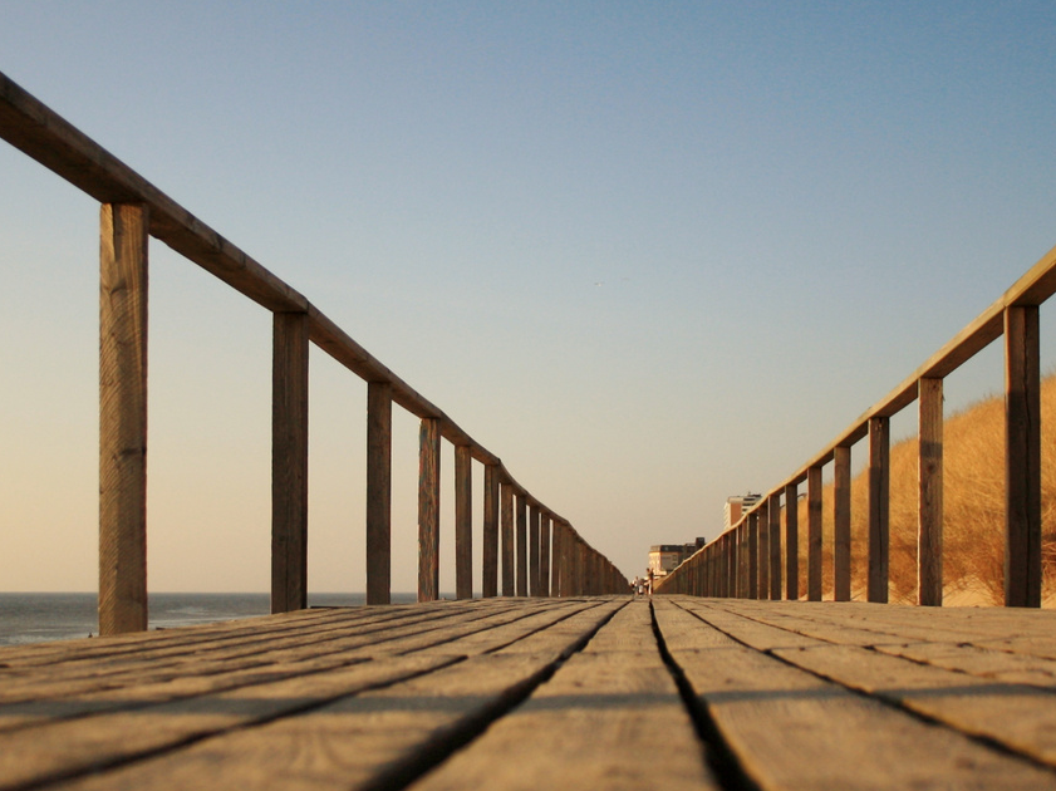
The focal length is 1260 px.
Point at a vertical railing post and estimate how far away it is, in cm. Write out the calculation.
Pixel: (123, 422)
Endpoints: (119, 630), (127, 207)
Size in the image = sqrt((127 - 119)**2 + (630 - 207)**2) = 423 px
Physical size ~ 96.0 cm
Distance from the camera = focal length * physical size / size in the image = 1260 * 96.0 / 423 = 286.0 cm
